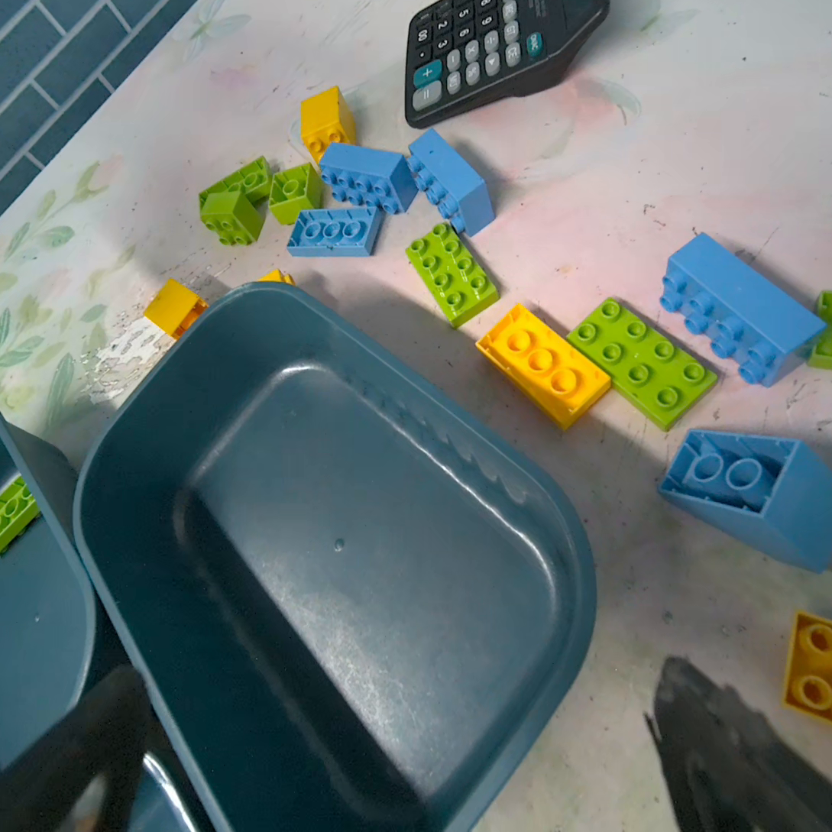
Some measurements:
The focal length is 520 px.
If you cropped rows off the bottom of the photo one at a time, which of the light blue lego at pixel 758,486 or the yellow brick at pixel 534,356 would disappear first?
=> The light blue lego.
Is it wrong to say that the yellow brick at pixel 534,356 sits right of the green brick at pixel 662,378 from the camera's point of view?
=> Yes.
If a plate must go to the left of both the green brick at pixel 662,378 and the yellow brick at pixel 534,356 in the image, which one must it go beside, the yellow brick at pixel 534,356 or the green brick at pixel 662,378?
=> The yellow brick.
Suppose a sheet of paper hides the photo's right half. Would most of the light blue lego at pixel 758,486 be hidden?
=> Yes.
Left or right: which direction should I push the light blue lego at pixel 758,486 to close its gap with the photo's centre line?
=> Left.
